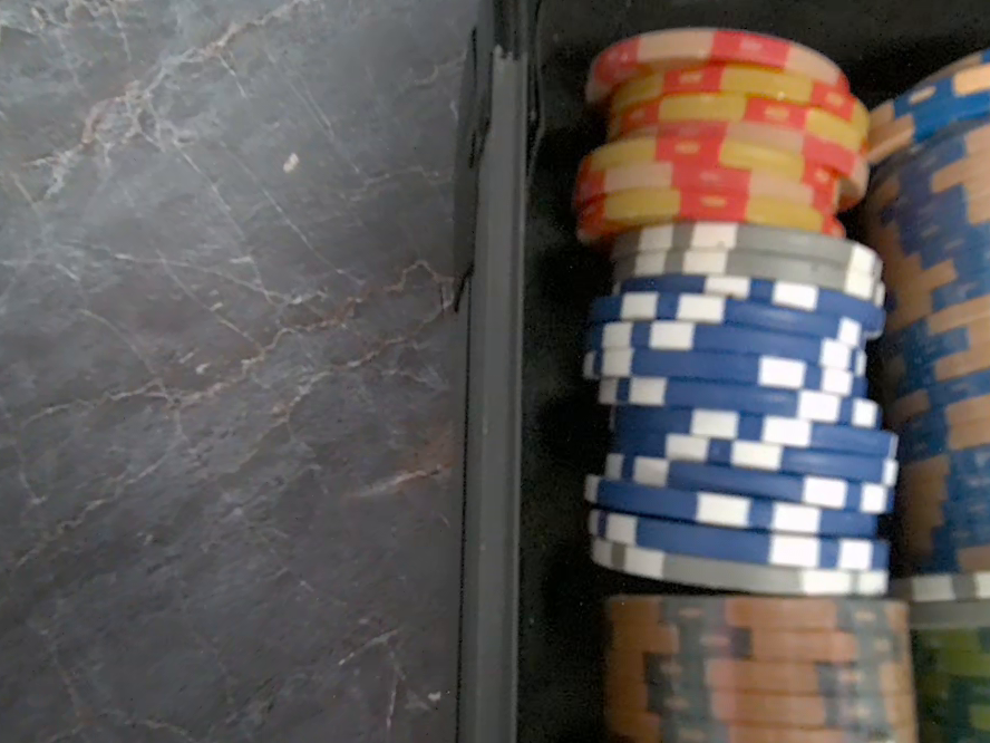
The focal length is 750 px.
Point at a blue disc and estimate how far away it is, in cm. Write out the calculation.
Location: (738, 546)
Edges: (589, 528), (888, 559)
Size in pixels = sqrt((888 - 589)^2 + (559 - 528)^2) = 301 px
Actual size: about 3.6 cm
Distance from the camera = focal length * actual size / size in pixels = 750 * 3.6 / 301 = 9.0 cm
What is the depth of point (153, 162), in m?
0.144
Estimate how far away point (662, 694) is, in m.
0.090
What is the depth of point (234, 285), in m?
0.142
